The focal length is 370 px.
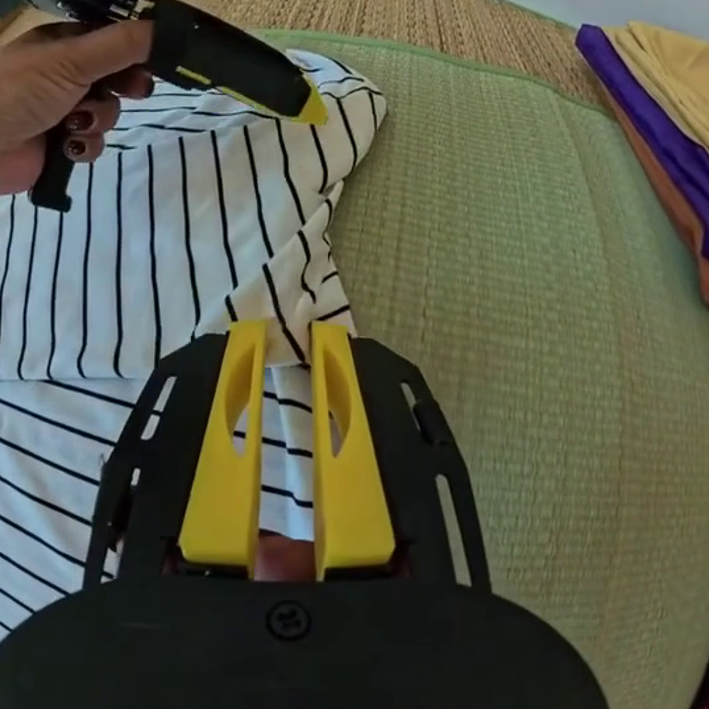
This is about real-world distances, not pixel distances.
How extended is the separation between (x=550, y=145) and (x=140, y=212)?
1.275 feet

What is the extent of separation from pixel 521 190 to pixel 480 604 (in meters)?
0.329

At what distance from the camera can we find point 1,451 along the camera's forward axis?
0.178 meters

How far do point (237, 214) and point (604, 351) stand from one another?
0.962 ft

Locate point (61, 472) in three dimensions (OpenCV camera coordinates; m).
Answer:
(-0.182, 0.079, 0.180)

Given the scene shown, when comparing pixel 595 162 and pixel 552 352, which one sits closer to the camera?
pixel 552 352

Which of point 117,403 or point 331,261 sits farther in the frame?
point 331,261

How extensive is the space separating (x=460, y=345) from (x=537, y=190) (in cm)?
17.6

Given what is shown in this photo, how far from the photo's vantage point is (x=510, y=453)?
0.227m

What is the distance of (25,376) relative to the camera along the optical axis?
0.191 meters

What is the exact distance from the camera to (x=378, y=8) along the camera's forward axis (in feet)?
1.230

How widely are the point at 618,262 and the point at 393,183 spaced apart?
0.215 metres

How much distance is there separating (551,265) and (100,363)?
0.337 meters

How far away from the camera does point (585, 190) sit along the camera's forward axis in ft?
1.000

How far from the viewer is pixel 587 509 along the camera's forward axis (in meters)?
0.221

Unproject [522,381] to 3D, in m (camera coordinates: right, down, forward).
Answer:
(0.115, 0.019, 0.242)

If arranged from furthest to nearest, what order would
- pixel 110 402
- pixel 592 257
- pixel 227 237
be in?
pixel 592 257
pixel 227 237
pixel 110 402

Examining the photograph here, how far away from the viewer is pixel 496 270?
265mm

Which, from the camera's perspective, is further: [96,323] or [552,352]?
[552,352]

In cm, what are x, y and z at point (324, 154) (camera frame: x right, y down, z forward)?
(-1.9, -15.2, 25.7)

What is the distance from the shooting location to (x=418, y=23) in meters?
0.374

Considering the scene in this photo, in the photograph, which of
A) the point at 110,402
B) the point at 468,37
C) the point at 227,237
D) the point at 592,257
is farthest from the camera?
the point at 468,37

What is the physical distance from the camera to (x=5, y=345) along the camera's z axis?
0.637 ft
